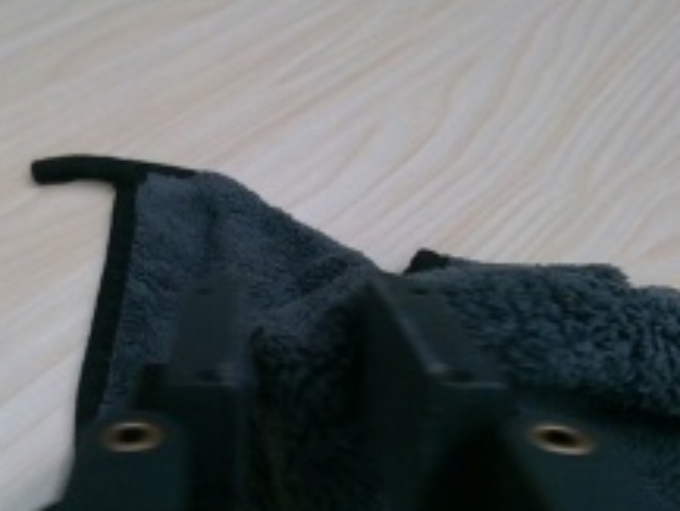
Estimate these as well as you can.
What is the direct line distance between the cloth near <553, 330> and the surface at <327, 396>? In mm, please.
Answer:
39
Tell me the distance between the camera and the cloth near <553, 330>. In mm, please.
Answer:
118
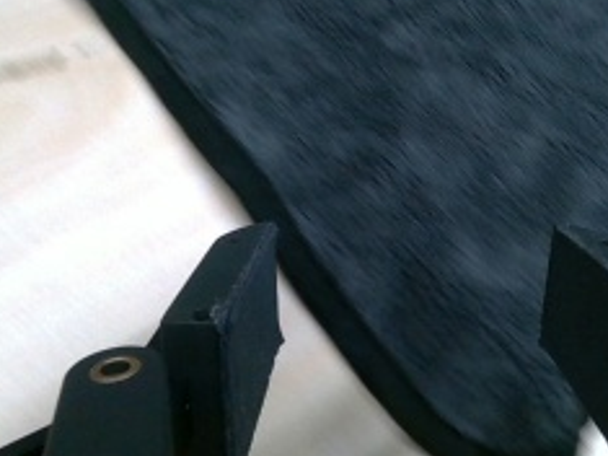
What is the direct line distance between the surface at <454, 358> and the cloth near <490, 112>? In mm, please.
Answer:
87
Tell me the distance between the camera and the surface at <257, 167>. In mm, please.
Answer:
167
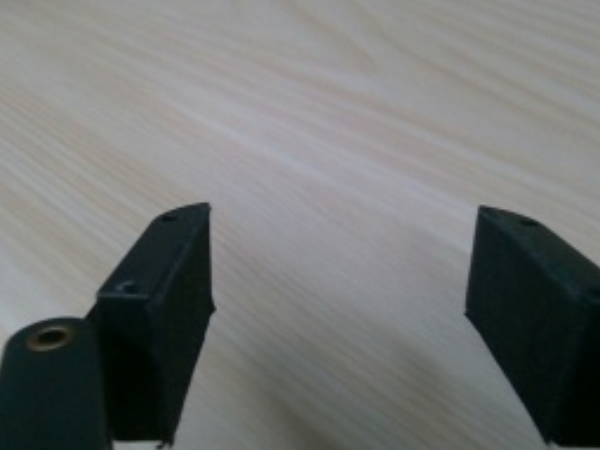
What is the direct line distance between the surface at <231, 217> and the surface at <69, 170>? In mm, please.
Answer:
54
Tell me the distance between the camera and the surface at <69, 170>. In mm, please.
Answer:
155
